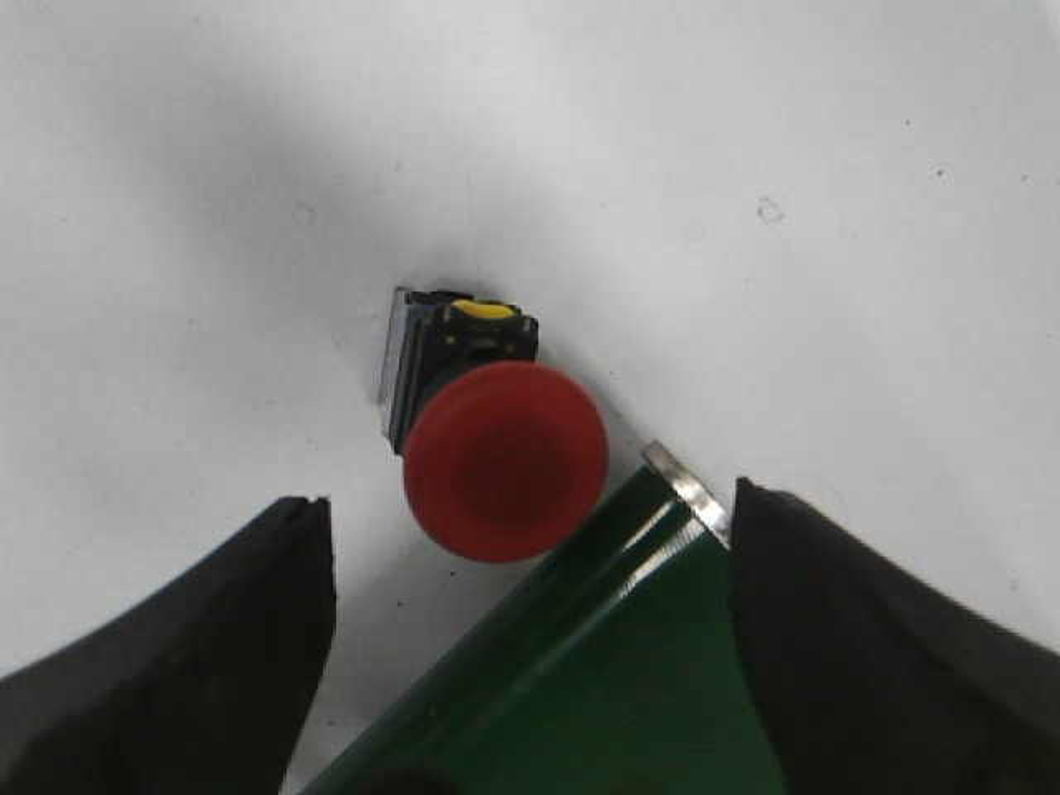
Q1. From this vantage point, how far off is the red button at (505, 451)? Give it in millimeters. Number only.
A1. 146

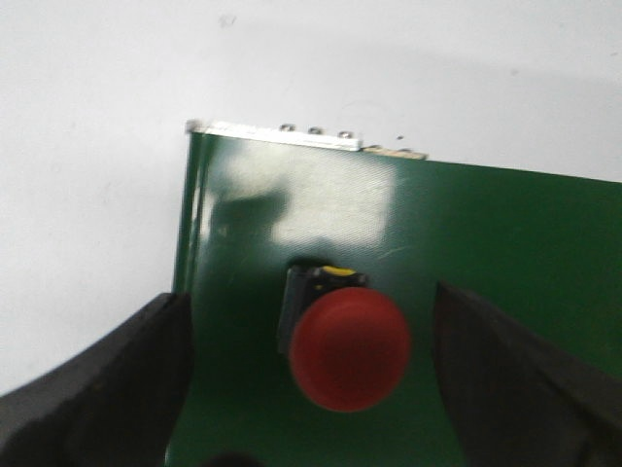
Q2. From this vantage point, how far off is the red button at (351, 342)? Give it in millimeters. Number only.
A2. 160

